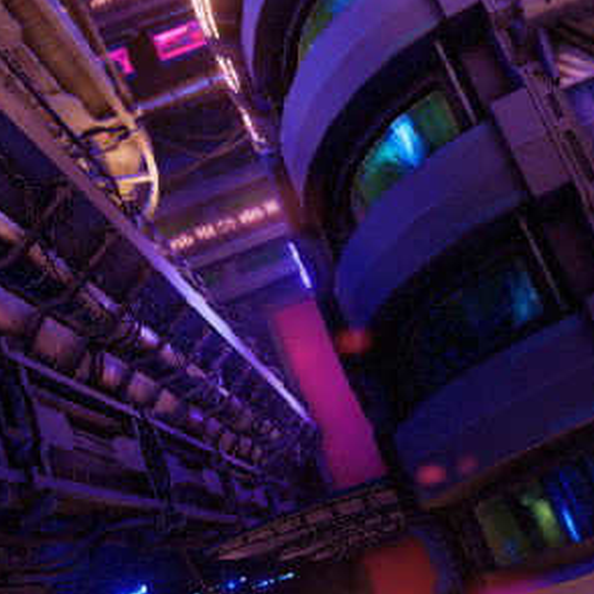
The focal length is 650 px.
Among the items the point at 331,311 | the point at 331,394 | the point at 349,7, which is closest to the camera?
the point at 349,7

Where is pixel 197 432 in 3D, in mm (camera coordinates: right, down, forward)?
(-2917, 4246, 20001)

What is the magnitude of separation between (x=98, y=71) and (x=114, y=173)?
4073 mm

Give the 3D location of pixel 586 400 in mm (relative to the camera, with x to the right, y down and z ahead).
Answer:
(3578, 1262, 7461)

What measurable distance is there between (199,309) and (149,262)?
2.84m

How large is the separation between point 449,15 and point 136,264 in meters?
7.68

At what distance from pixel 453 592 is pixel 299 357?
78.3ft

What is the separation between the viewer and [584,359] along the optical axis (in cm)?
760

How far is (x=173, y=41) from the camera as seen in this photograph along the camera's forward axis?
4548 cm

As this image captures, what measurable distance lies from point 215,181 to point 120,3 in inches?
682

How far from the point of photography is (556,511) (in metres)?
8.10

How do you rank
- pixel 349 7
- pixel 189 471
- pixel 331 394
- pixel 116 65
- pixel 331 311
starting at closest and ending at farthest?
pixel 349 7, pixel 331 311, pixel 189 471, pixel 116 65, pixel 331 394

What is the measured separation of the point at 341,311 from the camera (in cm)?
1220

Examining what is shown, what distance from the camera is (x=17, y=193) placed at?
11.3 metres

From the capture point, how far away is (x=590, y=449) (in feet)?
25.4

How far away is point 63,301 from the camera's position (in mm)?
12541

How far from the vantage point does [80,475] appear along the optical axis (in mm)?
12435

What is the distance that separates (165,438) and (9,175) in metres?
8.96

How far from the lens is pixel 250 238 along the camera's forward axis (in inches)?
1809

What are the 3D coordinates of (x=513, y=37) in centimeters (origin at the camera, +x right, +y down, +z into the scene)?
(309, -352, 947)

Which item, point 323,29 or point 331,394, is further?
point 331,394

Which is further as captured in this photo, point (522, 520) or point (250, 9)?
point (250, 9)

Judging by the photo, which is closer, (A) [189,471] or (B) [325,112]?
(B) [325,112]
